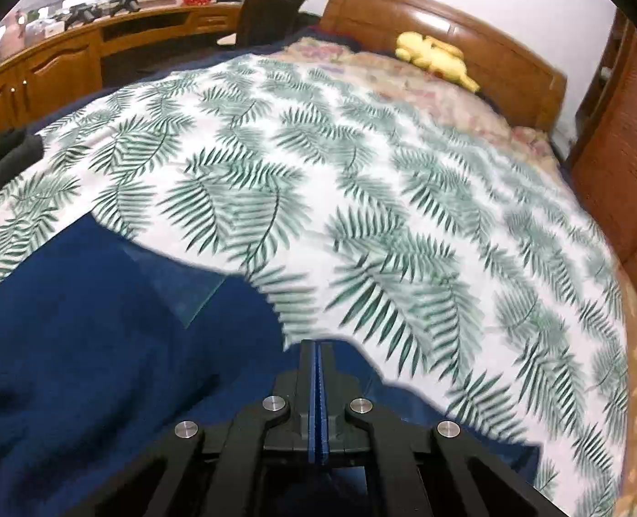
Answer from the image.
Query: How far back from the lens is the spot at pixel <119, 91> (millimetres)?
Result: 470 millimetres.
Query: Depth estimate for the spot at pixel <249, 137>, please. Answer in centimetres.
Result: 38.1 centimetres.
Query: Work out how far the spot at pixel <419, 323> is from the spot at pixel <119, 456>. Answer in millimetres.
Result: 251 millimetres.
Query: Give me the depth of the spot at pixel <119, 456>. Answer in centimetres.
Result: 10.3 centimetres.
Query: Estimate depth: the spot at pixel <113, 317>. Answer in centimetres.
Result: 15.9 centimetres.
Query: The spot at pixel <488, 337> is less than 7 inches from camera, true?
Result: No.
